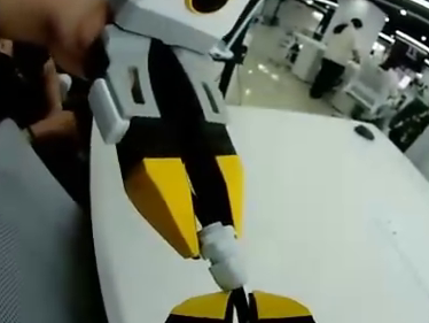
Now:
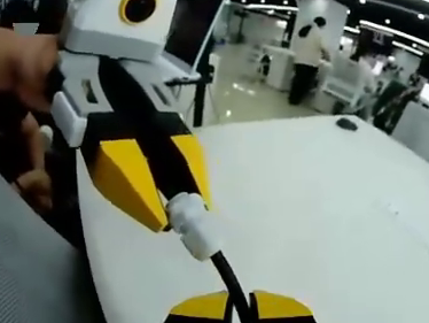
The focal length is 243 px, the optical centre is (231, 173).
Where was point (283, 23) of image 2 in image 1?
[320, 15]
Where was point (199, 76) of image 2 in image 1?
[231, 55]
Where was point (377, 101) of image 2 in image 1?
[397, 114]
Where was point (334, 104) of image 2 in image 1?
[354, 106]
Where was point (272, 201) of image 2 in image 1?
[280, 196]
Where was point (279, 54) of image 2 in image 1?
[309, 45]
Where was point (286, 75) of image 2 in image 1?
[312, 67]
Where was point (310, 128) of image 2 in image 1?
[329, 130]
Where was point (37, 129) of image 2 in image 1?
[56, 74]
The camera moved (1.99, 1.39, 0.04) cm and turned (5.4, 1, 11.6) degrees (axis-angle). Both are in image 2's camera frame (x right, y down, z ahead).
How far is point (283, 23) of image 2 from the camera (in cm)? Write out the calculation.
Same point in image 1: (320, 15)
Lens distortion: too large to triangulate
Estimated depth ≈ 485.9 cm
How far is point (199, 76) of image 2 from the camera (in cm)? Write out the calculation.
Same point in image 1: (231, 55)
Lens distortion: too large to triangulate
Estimated depth ≈ 58.5 cm
